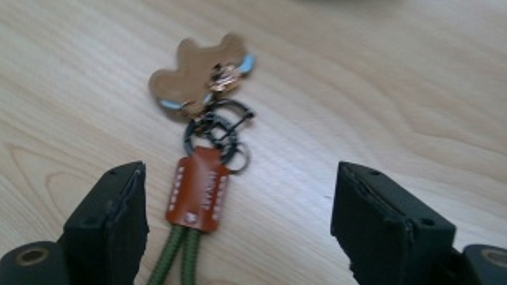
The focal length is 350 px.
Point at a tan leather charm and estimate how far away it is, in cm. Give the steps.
Location: (201, 178)
Endpoints: (190, 228), (208, 149)
Span in the image = sqrt((208 - 190)^2 + (228 - 149)^2) = 81 px
Physical span ≈ 3.9 cm
Depth = focal length * physical span / span in the image = 350 * 3.9 / 81 = 16.9 cm
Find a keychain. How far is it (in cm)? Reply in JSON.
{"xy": [191, 89], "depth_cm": 18.4}
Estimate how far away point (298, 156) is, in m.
0.179
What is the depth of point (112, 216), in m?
0.074
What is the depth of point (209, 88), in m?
0.184
